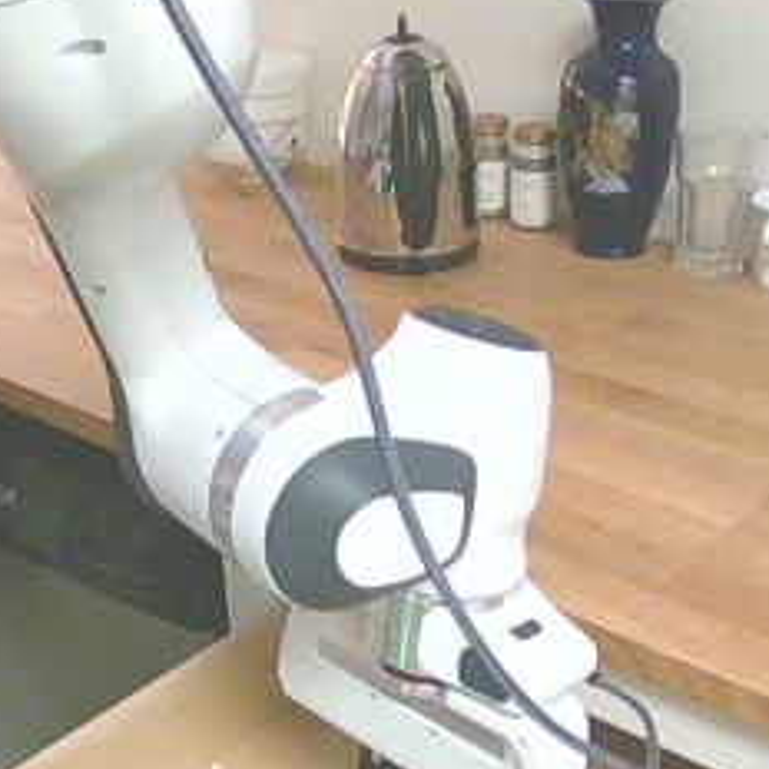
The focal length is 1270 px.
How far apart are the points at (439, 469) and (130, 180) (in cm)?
18.7
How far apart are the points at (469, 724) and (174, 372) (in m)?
0.235
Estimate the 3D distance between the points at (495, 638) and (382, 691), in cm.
9.5
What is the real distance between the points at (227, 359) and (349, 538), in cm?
12.6
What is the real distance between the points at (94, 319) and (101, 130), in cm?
16.9
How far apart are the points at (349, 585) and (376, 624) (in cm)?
10.0
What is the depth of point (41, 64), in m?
0.399
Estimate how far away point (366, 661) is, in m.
0.709
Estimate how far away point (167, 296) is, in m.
0.583
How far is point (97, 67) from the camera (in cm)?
40.0
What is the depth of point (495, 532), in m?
0.623
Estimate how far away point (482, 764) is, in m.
0.665
